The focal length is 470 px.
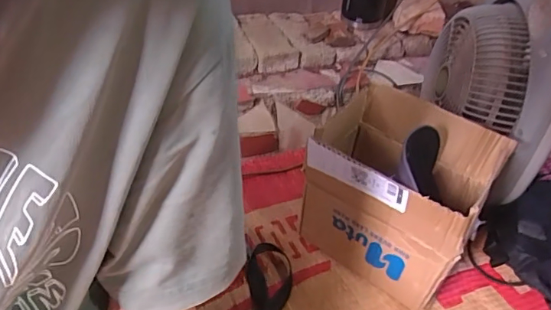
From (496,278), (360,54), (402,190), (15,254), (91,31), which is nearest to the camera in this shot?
(91,31)

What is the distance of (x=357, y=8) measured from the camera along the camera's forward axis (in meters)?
1.04

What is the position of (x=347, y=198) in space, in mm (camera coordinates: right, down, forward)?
(100, 61, 658)

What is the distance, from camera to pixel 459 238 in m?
0.56

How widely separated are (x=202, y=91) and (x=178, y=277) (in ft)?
0.51

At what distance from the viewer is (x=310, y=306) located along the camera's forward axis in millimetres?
689

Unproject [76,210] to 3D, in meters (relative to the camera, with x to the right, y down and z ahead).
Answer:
(-0.123, 0.034, 0.284)

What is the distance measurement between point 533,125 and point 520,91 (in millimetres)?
76

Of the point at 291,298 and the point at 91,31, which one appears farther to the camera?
the point at 291,298

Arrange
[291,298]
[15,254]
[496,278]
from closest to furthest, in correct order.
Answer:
[15,254]
[291,298]
[496,278]

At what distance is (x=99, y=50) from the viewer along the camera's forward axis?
0.748 feet

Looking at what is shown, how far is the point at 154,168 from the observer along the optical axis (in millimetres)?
284

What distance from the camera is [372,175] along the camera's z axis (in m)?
0.59

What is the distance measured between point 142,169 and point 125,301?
0.429 ft

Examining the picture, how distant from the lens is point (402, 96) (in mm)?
730

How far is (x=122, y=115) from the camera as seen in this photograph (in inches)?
10.01

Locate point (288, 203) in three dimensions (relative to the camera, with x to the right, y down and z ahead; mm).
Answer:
(23, 89, 848)

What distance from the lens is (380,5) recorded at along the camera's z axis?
1060 mm

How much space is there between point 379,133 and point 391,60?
335 mm

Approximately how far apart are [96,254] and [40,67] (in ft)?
0.43

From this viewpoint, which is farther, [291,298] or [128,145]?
[291,298]

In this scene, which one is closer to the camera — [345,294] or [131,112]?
[131,112]

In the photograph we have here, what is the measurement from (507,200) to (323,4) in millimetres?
614
